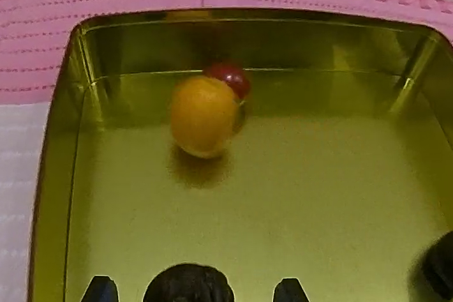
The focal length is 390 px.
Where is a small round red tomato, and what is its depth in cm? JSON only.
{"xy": [228, 73], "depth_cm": 21.0}
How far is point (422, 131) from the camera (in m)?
0.228
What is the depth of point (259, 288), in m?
0.175
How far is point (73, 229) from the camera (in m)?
0.187
